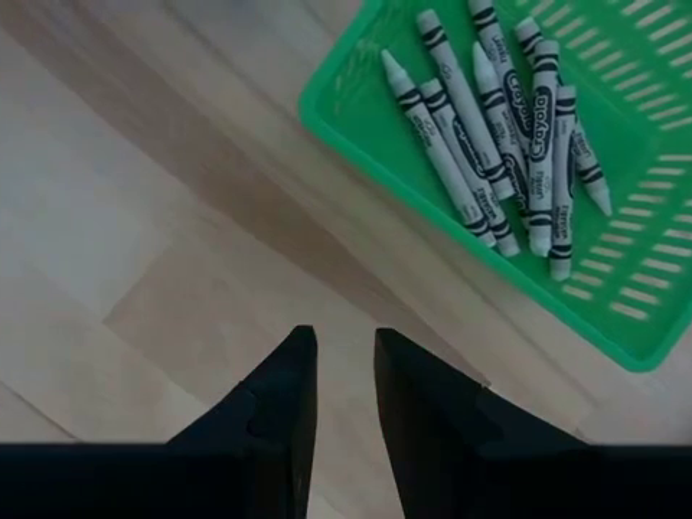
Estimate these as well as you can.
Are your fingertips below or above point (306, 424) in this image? above
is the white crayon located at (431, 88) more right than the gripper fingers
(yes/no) yes
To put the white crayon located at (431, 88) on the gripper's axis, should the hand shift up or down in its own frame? up
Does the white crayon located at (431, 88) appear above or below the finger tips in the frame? above
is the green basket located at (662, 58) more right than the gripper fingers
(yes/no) yes
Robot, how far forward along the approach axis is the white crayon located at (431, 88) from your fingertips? approx. 10.7 cm
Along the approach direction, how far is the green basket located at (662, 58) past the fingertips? approx. 9.6 cm
